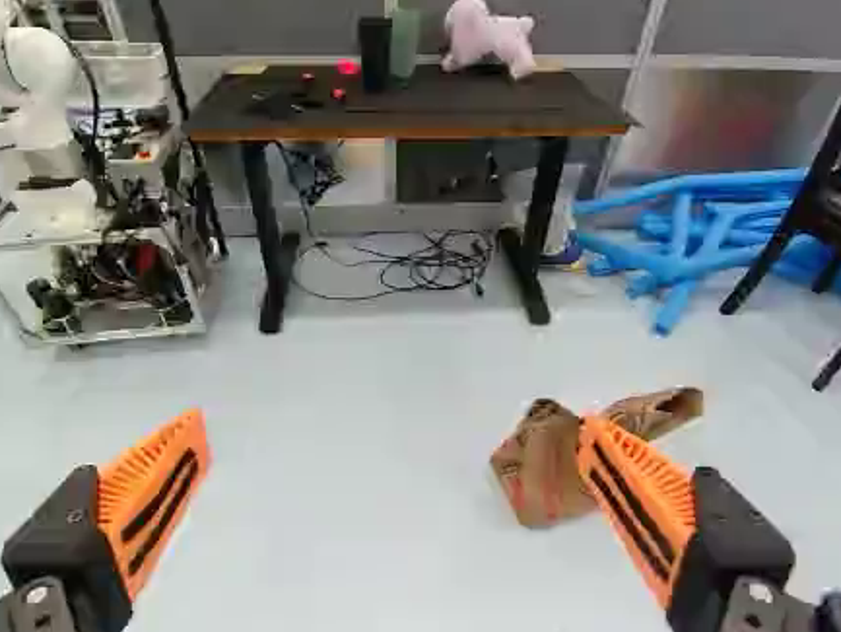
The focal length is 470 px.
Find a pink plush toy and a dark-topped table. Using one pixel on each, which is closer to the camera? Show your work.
Pink plush toy: pixel (490, 35), depth ≈ 132.7 cm
Dark-topped table: pixel (583, 109), depth ≈ 115.7 cm
Depths: 115.7 < 132.7
Closer to the camera: dark-topped table
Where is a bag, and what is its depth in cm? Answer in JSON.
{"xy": [540, 467], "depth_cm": 92.5}
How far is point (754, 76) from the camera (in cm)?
157.9
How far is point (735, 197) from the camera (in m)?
1.87
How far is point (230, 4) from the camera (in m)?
1.35
